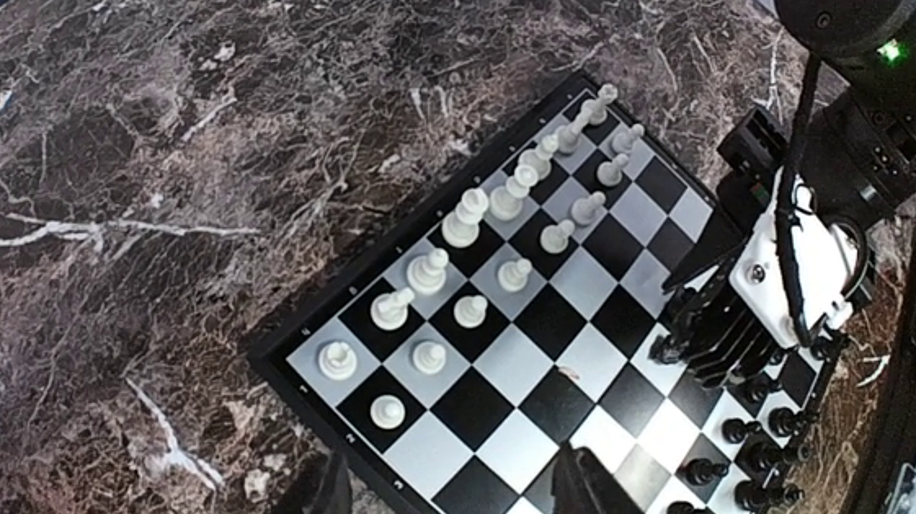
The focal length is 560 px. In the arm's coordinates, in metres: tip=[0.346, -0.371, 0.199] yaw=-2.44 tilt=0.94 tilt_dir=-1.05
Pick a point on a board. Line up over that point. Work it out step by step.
Board: pixel (557, 369)
Spot straight below the gripper: (367, 467)
Gap right in the image ≈ 0.098 m
Gap up in the image ≈ 0.049 m
Image right, in the arm's axes = (cos(yaw), sin(yaw)) = (cos(-2.44), sin(-2.44)) = (-0.764, -0.645)
Image up, in the arm's axes = (-sin(yaw), cos(yaw)) = (0.645, -0.764)
Move = gap right * image right + gap up * image up = 0.098 * (-0.764, -0.645) + 0.049 * (0.645, -0.764) = (-0.043, -0.101) m
Target = tip + move = (0.346, -0.371) + (-0.043, -0.101) = (0.303, -0.472) m
Length of the move = sqrt((-0.043)^2 + (-0.101)^2) = 0.110 m
Lined up already (within 0.02 m)? 0.110 >= 0.02, so no
